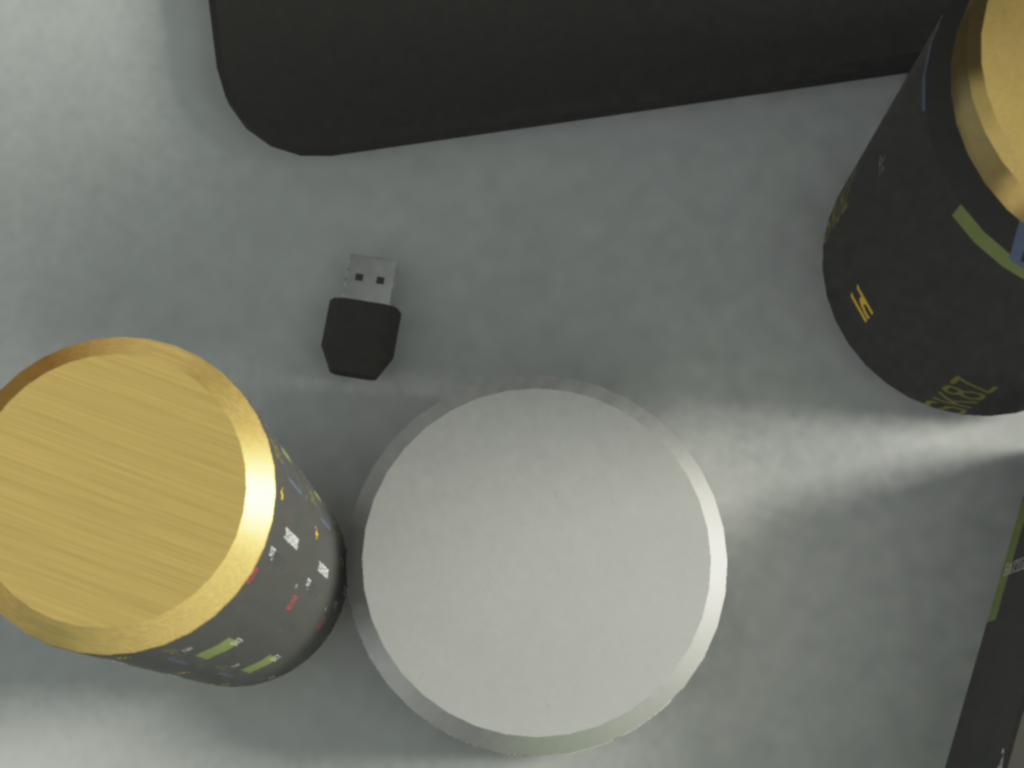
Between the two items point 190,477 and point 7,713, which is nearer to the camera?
point 190,477

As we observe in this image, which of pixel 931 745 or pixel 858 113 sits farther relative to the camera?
pixel 858 113

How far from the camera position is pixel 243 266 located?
42.0cm

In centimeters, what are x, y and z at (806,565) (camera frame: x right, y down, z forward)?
(7.1, 4.4, 40.3)

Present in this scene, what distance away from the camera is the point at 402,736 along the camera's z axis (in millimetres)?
394

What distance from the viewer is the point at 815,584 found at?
1.319 ft

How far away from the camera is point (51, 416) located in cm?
27.5

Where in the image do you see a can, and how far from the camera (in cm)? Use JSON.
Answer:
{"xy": [536, 565], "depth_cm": 36.8}

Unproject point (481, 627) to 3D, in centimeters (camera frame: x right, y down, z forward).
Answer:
(-0.7, 5.3, 36.5)

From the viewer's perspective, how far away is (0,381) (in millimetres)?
413

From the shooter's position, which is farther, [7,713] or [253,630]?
[7,713]

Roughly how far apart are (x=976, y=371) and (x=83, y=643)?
0.664 ft

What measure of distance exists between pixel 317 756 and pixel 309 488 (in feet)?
0.276

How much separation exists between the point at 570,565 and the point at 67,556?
130mm

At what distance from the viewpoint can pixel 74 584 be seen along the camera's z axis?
269mm

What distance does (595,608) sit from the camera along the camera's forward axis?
0.366 meters

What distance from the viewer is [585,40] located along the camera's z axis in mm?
422

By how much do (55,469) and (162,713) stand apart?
5.47 inches
